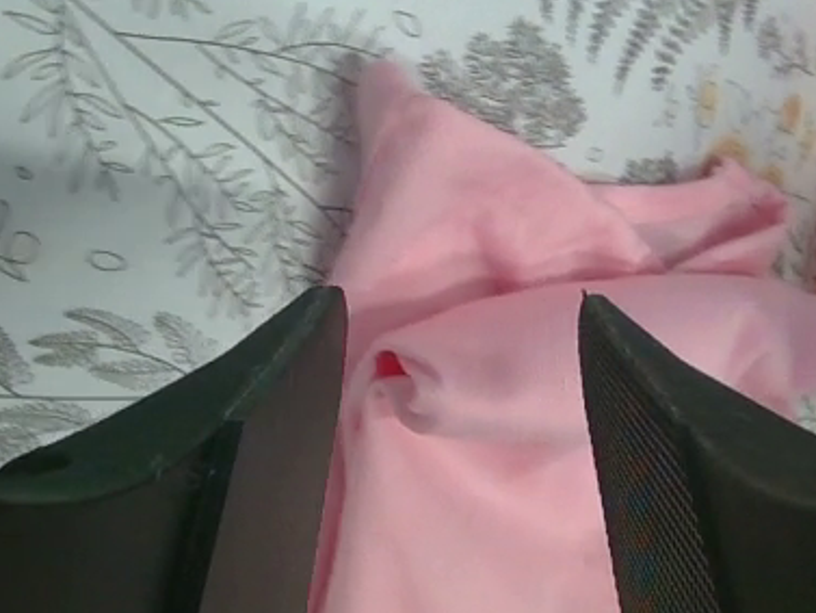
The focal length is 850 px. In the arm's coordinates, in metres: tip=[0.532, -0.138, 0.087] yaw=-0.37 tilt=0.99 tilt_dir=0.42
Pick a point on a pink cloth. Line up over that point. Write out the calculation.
Pink cloth: pixel (464, 585)
Going straight down, the gripper lands at: (255, 243)
Offset right in the image: about 0.050 m
Offset up in the image: about -0.108 m
Image right, in the arm's axes = (cos(yaw), sin(yaw)) = (cos(-0.37), sin(-0.37)) = (0.932, -0.362)
Image up, in the arm's axes = (-sin(yaw), cos(yaw)) = (0.362, 0.932)
Move = offset right * image right + offset up * image up = 0.050 * (0.932, -0.362) + (-0.108) * (0.362, 0.932) = (0.008, -0.119) m
New position = tip + move = (0.532, -0.138) + (0.008, -0.119) = (0.540, -0.257) m
Distance to move = sqrt(0.008^2 + (-0.119)^2) = 0.119 m
Lined up to begin with (within 0.02 m)? 0.119 >= 0.02, so no
